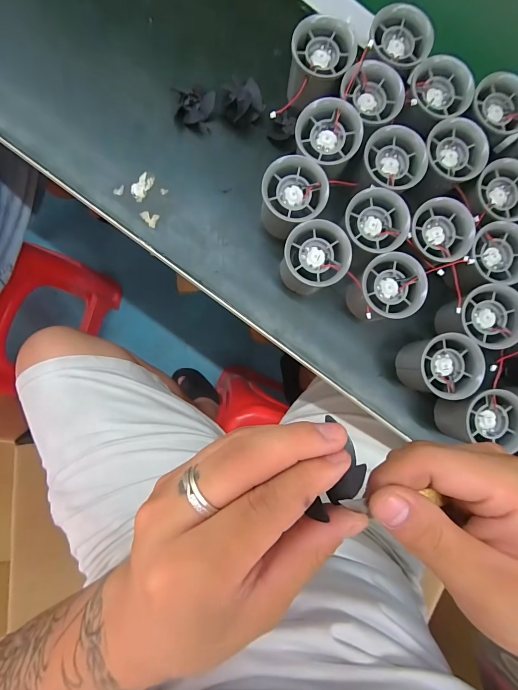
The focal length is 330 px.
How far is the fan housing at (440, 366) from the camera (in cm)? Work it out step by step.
Opposite edges: (394, 365), (485, 365)
Actual size ≈ 8.5 cm
Size in pixels = 485 − 394 = 91 px
Depth = focal length × actual size ÷ size in pixels = 330 × 8.5 ÷ 91 = 30.8 cm
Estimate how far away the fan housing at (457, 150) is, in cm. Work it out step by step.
Opposite edges: (457, 117), (457, 183)
Actual size ≈ 5.9 cm
Size in pixels = 183 − 117 = 66 px
Depth = focal length × actual size ÷ size in pixels = 330 × 5.9 ÷ 66 = 29.5 cm
